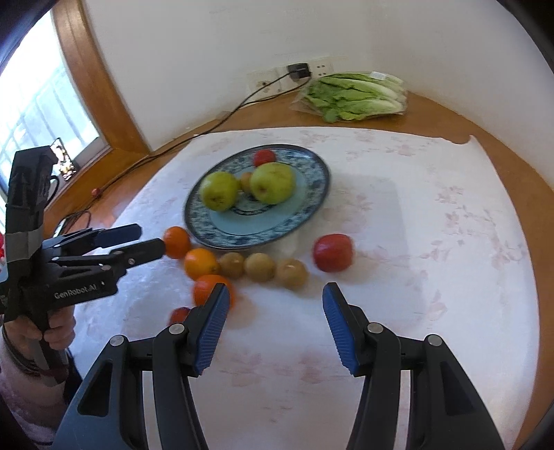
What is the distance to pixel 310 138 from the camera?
318 millimetres

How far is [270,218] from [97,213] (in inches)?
18.61

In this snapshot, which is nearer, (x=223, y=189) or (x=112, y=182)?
(x=223, y=189)

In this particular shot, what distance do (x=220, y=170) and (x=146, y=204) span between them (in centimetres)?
15.0

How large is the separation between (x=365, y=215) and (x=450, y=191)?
11.9 centimetres

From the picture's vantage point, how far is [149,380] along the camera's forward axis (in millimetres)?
138

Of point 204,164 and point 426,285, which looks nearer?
point 426,285

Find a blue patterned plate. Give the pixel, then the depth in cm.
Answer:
(315, 193), 21.8 cm

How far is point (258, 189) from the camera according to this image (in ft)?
0.690

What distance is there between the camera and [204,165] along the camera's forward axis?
33.8 cm

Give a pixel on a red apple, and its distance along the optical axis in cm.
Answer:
(333, 252), 15.4 cm

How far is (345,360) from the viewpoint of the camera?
0.239 ft

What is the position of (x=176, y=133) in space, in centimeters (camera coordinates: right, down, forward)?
(-28.6, -28.5, 50.8)

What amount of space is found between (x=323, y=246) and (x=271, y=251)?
0.187ft

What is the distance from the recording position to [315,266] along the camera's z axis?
0.178 meters

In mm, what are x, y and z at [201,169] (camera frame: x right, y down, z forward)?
(-129, -110, 333)

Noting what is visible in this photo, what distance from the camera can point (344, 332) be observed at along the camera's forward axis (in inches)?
3.14

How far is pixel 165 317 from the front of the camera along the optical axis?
0.581ft

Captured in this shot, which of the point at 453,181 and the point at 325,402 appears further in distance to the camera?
the point at 453,181
